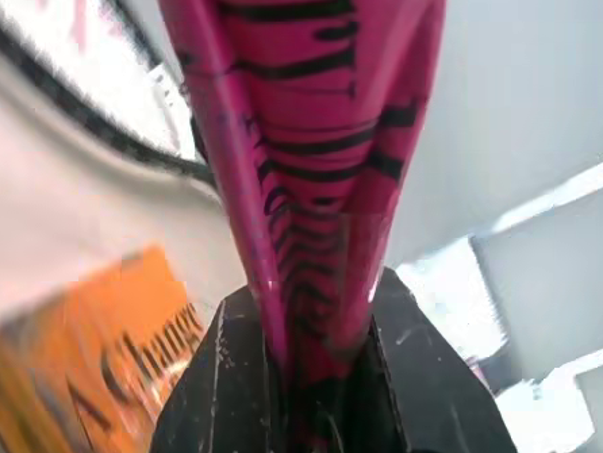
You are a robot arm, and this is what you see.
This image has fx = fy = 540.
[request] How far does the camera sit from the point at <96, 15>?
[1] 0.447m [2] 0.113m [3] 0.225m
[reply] [1]
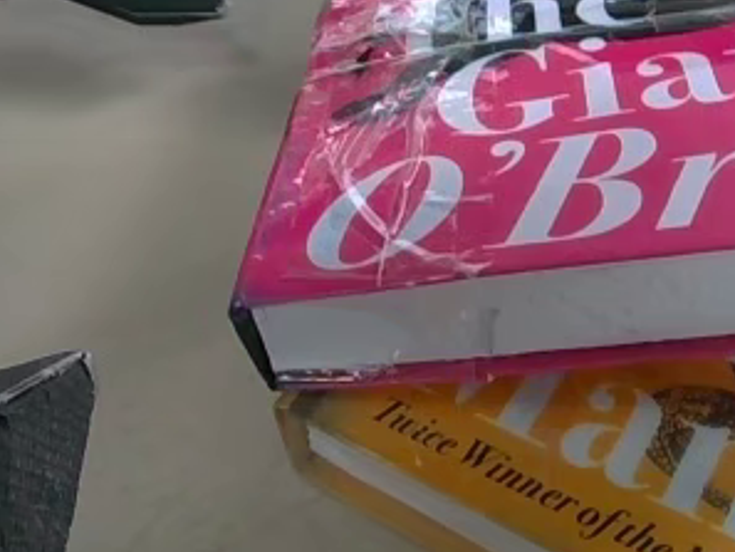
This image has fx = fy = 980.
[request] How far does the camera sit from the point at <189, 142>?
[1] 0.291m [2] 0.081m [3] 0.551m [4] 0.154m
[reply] [1]
